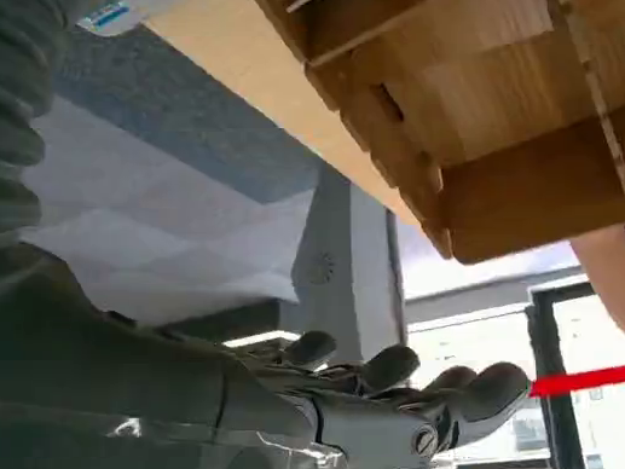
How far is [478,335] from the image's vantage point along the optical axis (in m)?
3.771

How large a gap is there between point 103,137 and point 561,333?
3.139 meters

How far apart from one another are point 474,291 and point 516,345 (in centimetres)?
52.9

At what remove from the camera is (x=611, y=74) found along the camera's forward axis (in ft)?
0.774

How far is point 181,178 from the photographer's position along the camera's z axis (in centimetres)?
206.4

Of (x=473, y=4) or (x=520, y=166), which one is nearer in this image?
(x=473, y=4)

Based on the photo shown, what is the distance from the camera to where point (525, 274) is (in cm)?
344.4

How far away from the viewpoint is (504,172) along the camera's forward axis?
0.915ft

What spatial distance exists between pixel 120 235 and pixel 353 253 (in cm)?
147.6

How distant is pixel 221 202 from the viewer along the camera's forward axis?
223.6 cm

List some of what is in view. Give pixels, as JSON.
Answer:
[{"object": "box", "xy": [603, 99]}]

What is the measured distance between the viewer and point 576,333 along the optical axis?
3.469m

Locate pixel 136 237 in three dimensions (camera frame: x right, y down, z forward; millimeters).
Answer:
(-792, 16, 2532)

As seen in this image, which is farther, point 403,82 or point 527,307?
point 527,307

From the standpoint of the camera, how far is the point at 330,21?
0.722 feet

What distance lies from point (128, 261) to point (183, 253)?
29.9 centimetres

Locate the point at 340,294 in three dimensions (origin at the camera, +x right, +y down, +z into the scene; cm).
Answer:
(7.6, 15.7, 137.1)

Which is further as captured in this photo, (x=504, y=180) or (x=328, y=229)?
(x=328, y=229)
